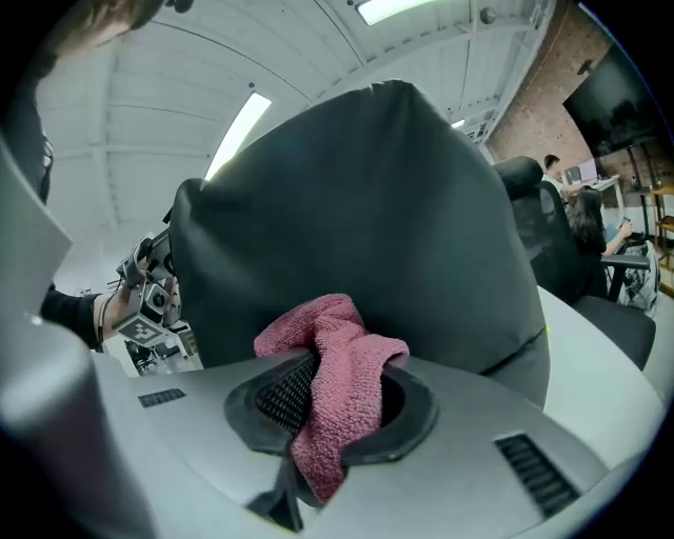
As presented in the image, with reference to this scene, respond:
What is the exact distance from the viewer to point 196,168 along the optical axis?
1570 millimetres
